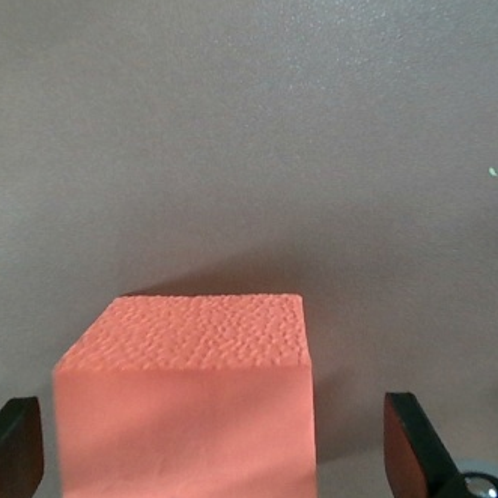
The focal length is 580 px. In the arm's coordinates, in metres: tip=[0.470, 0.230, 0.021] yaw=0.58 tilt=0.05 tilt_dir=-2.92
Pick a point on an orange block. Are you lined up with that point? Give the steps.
Orange block: at (185, 423)
Spot straight below the gripper: (213, 405)
Offset right in the picture ≈ -0.002 m
Offset up in the picture ≈ 0.012 m (as if seen from straight overhead; perspective puts the point's pixel below the landing spot)
Picture right, in the arm's axes = (cos(yaw), sin(yaw)) = (cos(0.58), sin(0.58)) = (0.836, 0.548)
Picture up, in the arm's axes = (-sin(yaw), cos(yaw)) = (-0.548, 0.836)
Move = offset right · picture right + offset up · picture up = -0.002 · (0.836, 0.548) + 0.012 · (-0.548, 0.836) = (-0.008, 0.009) m
Target = tip + move = (0.470, 0.230) + (-0.008, 0.009) = (0.462, 0.239) m
Distance to move = √((-0.008)² + 0.009²) = 0.012 m
Lined up (within 0.02 m)? 0.012 < 0.02, so yes
